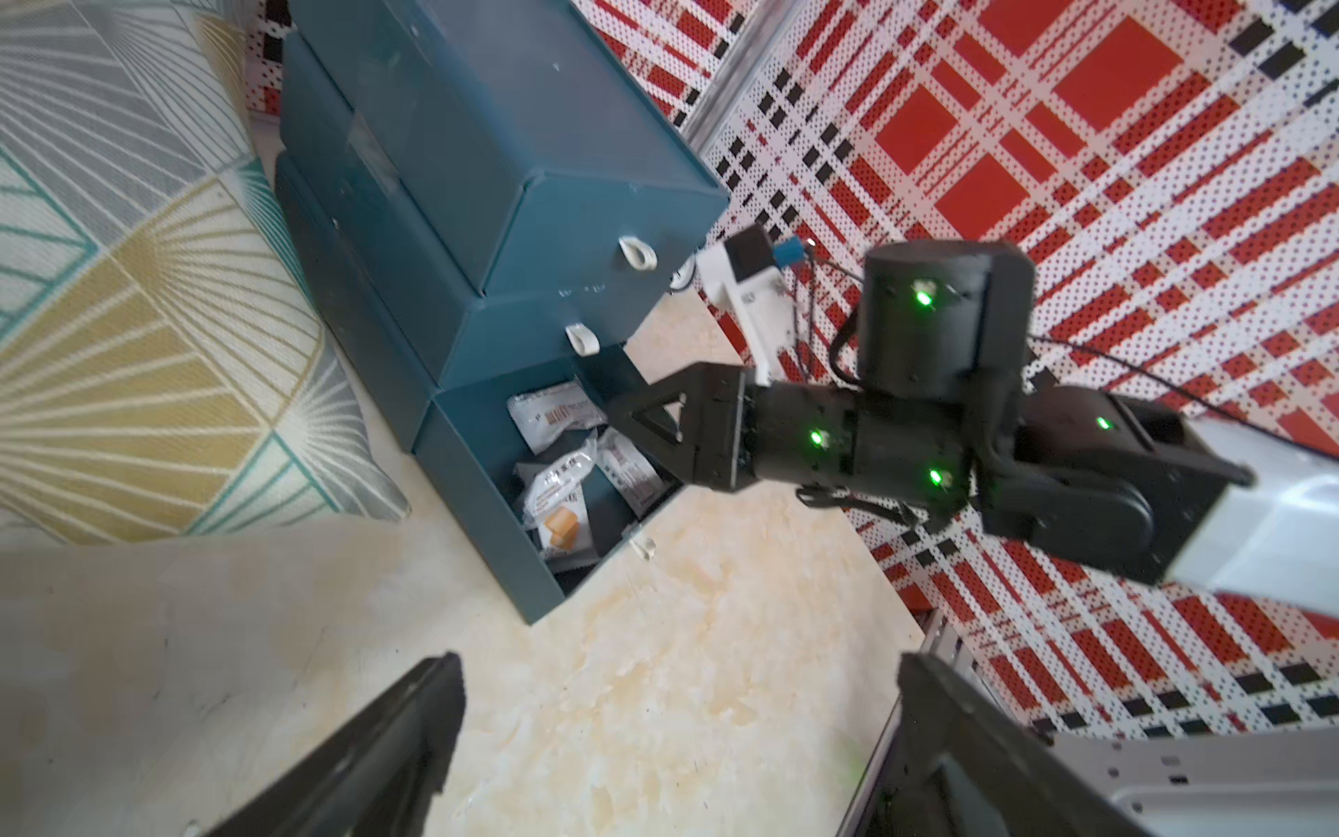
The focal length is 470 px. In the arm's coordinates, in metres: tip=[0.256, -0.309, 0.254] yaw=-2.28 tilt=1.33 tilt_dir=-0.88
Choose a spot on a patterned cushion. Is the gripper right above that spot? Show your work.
Patterned cushion: at (183, 420)
Spot straight below the gripper: (400, 830)
Offset right in the picture ≈ -0.140 m
Offset up in the picture ≈ 0.092 m
Picture right, in the arm's axes = (cos(yaw), sin(yaw)) = (cos(-2.28), sin(-2.28)) = (-0.651, -0.759)
Picture up, in the arm's axes = (-sin(yaw), cos(yaw)) = (0.759, -0.651)
Move = offset right × picture right + offset up × picture up = -0.140 × (-0.651, -0.759) + 0.092 × (0.759, -0.651) = (0.161, 0.046) m
Goal = tip + move = (0.256, -0.309) + (0.161, 0.046) = (0.417, -0.263) m
Length of the move = √(0.161² + 0.046²) = 0.167 m
Lined up (within 0.02 m)? 0.167 ≥ 0.02, so no
